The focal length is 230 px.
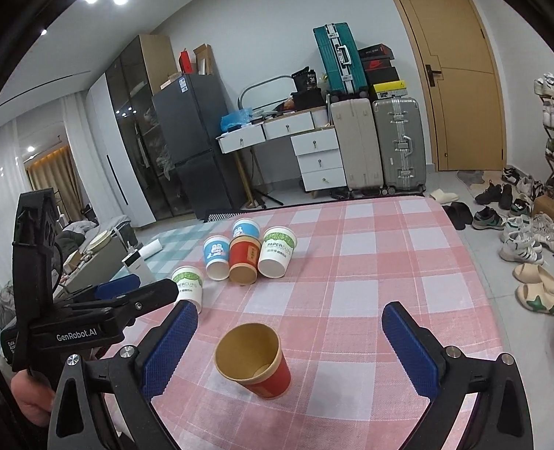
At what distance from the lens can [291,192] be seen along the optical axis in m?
2.268

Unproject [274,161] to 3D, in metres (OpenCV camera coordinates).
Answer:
(-0.031, -0.670, 2.311)

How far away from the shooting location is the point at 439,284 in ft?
0.916

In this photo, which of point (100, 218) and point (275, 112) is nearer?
point (275, 112)

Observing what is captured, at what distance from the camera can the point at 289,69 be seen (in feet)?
5.894

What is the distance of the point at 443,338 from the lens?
0.202 m

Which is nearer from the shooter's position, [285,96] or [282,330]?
[282,330]

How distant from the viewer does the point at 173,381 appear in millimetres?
261

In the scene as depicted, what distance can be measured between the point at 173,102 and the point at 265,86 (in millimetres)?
905

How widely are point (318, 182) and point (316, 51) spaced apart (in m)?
1.314

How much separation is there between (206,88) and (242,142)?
0.779 m

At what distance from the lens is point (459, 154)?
1660 millimetres

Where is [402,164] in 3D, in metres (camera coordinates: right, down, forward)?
(0.935, -0.472, 1.465)

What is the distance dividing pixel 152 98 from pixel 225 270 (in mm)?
2236

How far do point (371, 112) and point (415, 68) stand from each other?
2.973 ft

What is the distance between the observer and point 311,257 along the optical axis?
1.488ft

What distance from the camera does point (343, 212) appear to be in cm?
58.8

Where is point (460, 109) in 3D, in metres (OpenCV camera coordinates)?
(1.769, -1.197, 1.451)

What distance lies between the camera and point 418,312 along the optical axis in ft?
0.836

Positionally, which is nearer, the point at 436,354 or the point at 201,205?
the point at 436,354

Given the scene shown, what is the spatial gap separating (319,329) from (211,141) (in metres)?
1.969

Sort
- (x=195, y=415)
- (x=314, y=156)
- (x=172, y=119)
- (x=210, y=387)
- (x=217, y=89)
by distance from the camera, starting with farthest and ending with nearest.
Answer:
1. (x=217, y=89)
2. (x=172, y=119)
3. (x=314, y=156)
4. (x=210, y=387)
5. (x=195, y=415)

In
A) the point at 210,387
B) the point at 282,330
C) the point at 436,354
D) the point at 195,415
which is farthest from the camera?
the point at 282,330
